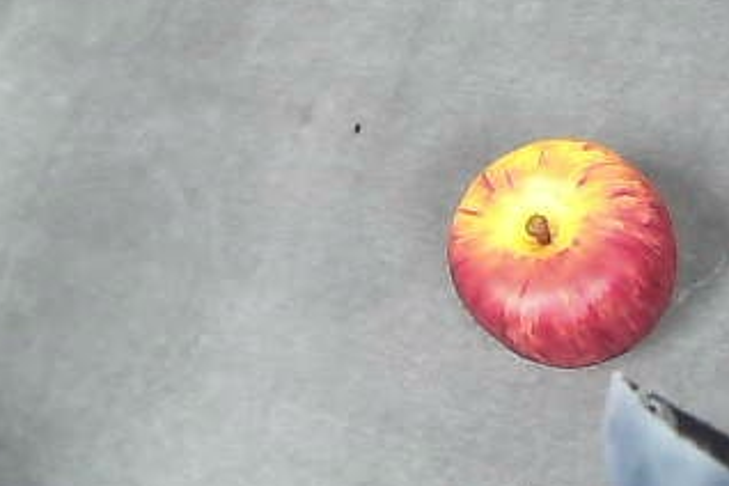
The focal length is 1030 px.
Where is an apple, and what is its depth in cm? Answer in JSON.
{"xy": [560, 230], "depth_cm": 32.4}
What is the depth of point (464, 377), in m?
0.376
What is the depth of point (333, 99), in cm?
44.5
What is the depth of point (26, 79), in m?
0.515
